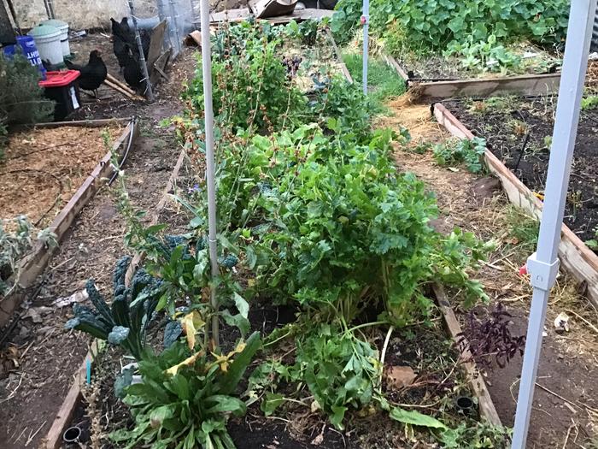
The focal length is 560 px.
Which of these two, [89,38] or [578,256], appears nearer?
[578,256]

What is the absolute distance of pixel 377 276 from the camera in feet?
8.86

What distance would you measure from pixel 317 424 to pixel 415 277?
29.9 inches

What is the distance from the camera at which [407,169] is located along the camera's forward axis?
473 cm

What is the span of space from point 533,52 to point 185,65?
4839 mm

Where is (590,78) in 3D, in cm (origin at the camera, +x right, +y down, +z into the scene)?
(324, -162, 625)

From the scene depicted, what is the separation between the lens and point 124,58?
6.79m

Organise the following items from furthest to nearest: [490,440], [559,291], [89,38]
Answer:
[89,38] > [559,291] > [490,440]

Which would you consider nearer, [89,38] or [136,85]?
[136,85]

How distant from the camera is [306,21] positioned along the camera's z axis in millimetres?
9109

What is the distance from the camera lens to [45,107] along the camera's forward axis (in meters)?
5.57

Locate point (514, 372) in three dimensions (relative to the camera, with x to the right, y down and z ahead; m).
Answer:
(1.01, 0.69, 2.63)

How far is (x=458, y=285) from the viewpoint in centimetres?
300

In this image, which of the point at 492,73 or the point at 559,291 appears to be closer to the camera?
the point at 559,291

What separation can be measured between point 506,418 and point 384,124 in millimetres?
3797

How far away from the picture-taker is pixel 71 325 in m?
2.23

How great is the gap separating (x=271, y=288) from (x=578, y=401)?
150cm

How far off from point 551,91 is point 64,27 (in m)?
6.29

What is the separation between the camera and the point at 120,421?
2350mm

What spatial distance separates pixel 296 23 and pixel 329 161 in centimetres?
731

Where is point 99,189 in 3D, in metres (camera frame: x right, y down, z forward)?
(-1.60, -0.28, 4.54)

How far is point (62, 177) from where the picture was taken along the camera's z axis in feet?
15.4

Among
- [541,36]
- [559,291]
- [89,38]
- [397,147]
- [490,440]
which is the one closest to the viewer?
[490,440]
